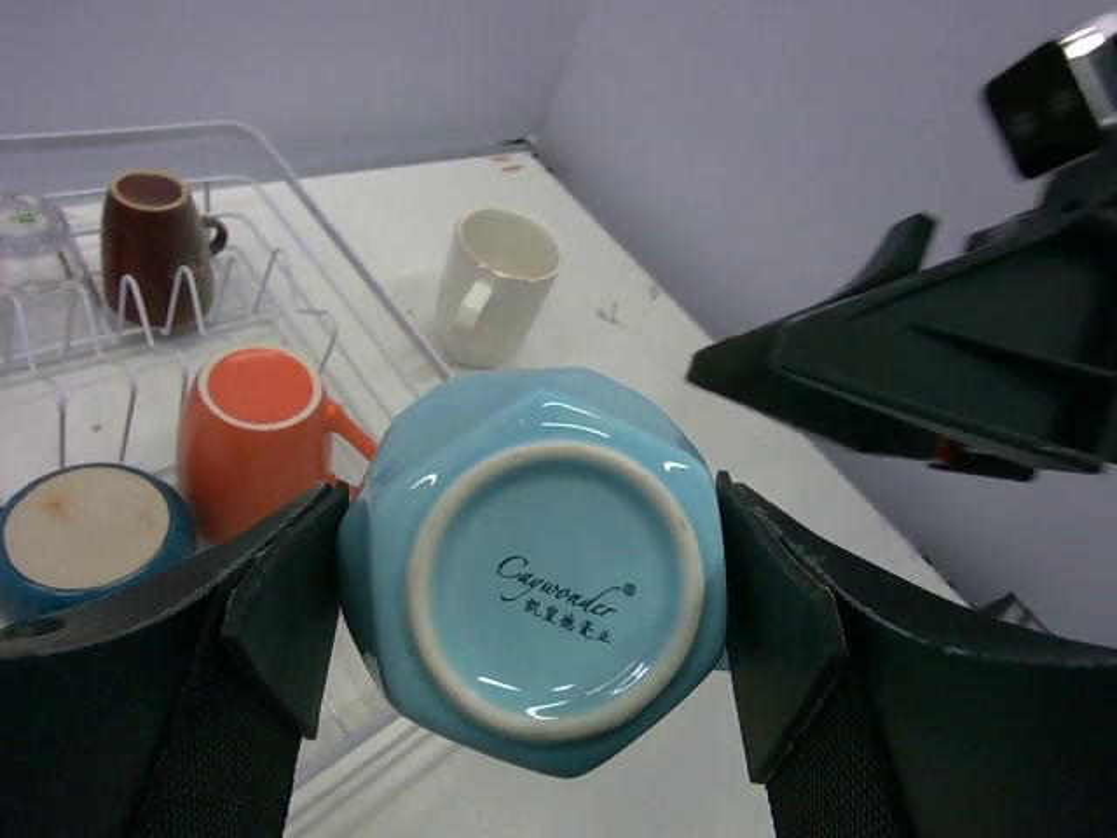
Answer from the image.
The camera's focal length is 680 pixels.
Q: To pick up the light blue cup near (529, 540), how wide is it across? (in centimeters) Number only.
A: 6.7
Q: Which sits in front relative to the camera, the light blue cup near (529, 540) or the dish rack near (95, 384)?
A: light blue cup
